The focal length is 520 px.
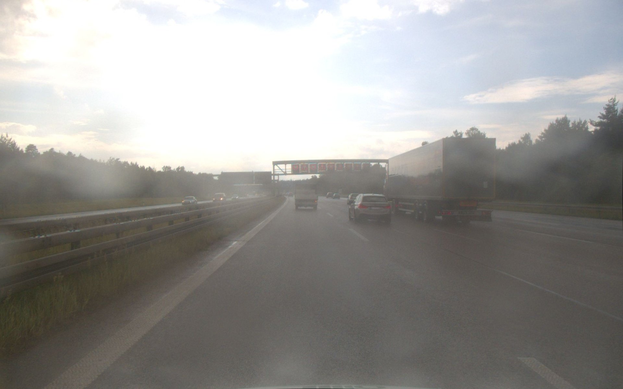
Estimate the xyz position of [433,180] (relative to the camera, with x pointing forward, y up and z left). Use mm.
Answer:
(23783, 468, -5332)

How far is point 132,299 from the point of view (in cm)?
754

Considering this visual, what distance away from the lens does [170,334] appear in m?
5.86

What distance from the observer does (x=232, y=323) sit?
622cm

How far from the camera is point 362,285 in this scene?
28.9 ft

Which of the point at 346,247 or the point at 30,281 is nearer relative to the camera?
the point at 30,281

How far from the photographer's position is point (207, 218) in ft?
56.6

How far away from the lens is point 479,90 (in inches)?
904

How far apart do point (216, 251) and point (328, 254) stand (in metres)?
3.06

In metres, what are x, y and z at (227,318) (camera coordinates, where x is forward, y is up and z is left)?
(6.45, -1.49, 1.10)

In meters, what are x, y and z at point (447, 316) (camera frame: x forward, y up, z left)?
(6.61, -1.50, -1.65)

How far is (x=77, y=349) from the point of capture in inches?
209

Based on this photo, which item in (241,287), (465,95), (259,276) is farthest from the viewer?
(465,95)

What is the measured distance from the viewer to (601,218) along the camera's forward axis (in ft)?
115

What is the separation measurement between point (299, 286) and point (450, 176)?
53.3 ft

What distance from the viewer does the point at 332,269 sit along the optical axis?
424 inches

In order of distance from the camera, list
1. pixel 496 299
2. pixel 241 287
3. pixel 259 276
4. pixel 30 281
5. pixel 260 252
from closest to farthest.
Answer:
pixel 30 281 → pixel 496 299 → pixel 241 287 → pixel 259 276 → pixel 260 252

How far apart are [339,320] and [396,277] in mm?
3453

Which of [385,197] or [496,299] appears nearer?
[496,299]

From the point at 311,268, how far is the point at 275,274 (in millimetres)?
1329

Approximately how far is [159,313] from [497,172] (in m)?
20.0

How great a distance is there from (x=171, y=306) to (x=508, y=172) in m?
19.8

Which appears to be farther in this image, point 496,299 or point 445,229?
point 445,229
